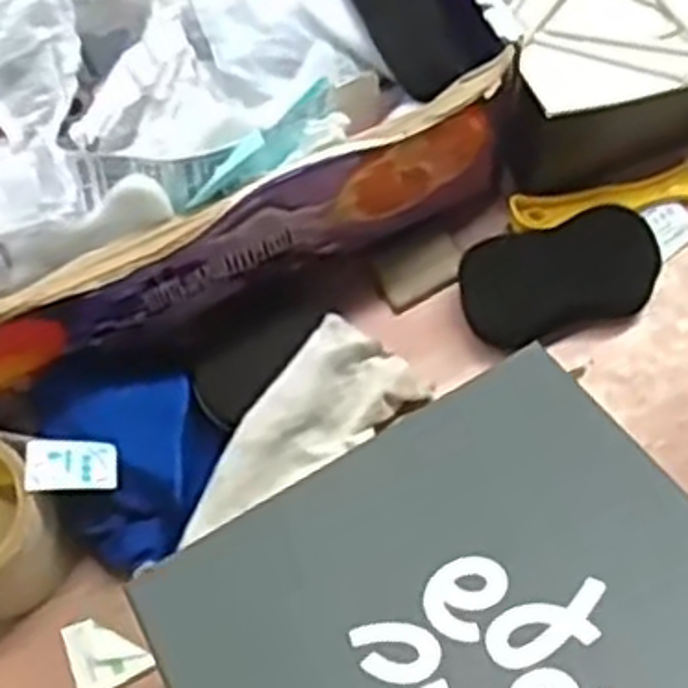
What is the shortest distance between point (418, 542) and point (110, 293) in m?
0.215

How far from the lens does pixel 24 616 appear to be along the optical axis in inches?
25.59

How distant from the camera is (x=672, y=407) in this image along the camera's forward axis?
670 millimetres

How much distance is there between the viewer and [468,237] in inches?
28.29

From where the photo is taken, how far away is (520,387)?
54.9 cm

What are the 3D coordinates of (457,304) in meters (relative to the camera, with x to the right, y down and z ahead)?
(0.073, -0.024, 0.700)

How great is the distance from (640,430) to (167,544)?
290 millimetres

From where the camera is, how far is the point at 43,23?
1.915 feet

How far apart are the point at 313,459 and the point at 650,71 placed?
1.166 feet

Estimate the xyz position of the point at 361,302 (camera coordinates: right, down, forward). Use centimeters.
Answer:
(1.3, -2.5, 71.4)

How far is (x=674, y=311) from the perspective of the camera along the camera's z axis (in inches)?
27.59

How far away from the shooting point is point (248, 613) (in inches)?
19.69

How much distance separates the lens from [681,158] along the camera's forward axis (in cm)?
72.3

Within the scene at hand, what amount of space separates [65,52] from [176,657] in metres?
0.310

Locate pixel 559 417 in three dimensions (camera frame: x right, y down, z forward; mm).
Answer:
(106, 36, 533)

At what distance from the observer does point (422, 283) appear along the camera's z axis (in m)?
0.708

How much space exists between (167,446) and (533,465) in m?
0.231
